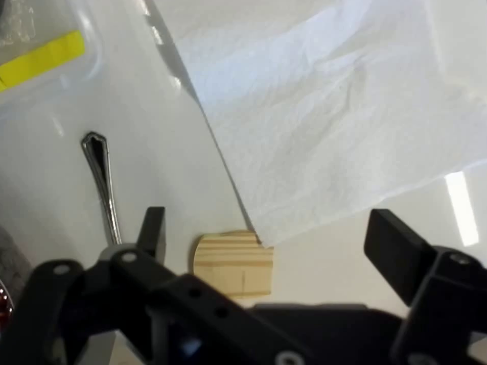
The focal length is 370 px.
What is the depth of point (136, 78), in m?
0.28
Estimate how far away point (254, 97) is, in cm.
28.6
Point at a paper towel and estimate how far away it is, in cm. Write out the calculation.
Location: (345, 123)
Edges: (210, 125), (432, 34)
Size in the image = √((432 - 210)² + (125 - 34)²) = 240 px
Real size ≈ 17.6 cm
Depth = focal length · real size / size in the image = 370 · 17.6 / 240 = 27.1 cm
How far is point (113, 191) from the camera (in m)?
0.31
